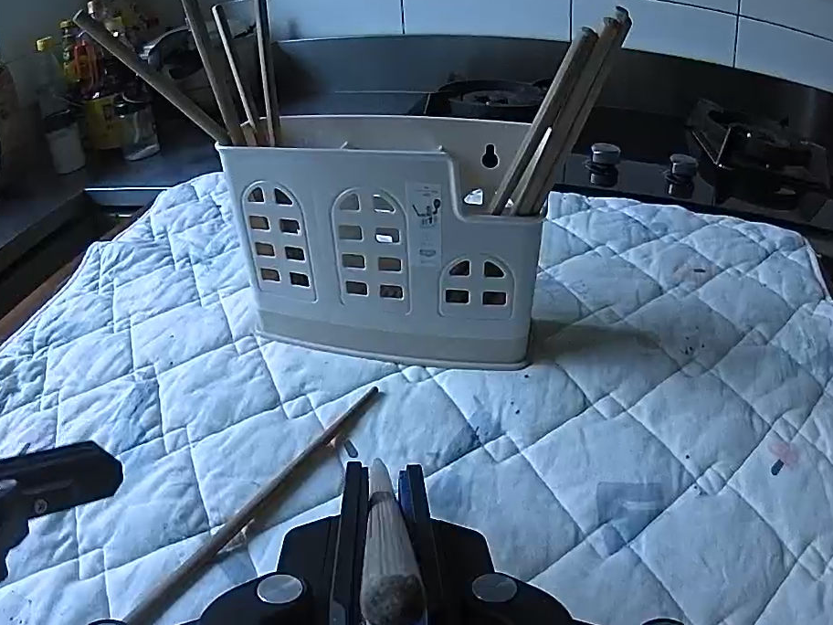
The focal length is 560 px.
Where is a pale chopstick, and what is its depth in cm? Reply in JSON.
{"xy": [557, 96], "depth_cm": 21.0}
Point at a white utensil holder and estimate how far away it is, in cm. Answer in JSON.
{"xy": [369, 257], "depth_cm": 32.4}
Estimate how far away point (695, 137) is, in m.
0.77
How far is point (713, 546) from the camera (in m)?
0.23
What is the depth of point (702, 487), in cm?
26.1
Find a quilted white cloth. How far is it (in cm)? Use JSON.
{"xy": [694, 454], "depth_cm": 27.8}
